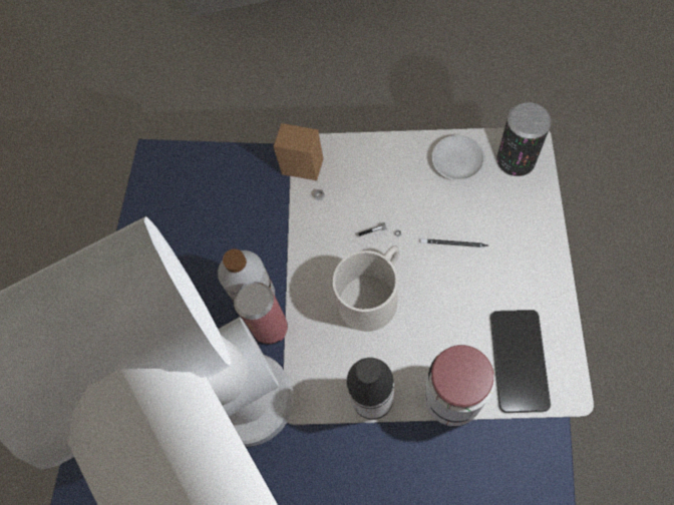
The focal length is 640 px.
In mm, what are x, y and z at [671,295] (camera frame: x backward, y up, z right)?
(-1712, -118, 925)

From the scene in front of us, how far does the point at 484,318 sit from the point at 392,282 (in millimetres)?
152

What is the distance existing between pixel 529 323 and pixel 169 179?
2.083ft

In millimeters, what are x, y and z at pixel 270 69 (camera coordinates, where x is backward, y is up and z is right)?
(-2130, 605, -218)

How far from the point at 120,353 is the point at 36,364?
3.8 centimetres

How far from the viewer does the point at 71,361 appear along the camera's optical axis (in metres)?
0.317

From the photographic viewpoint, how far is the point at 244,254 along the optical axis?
35.64 inches

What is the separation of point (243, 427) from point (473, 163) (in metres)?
0.556

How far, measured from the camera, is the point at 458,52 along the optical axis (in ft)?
6.891

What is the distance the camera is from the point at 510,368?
0.916m

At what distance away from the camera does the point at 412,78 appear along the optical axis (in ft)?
6.798

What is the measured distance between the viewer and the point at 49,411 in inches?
12.56

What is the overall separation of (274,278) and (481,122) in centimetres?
120.4

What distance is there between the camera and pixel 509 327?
94.0 centimetres

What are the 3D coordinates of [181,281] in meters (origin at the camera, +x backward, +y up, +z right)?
(-0.361, -0.016, -0.086)

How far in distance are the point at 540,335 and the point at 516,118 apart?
12.90 inches

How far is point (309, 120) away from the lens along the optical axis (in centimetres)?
203.6

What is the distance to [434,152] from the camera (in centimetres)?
105.9
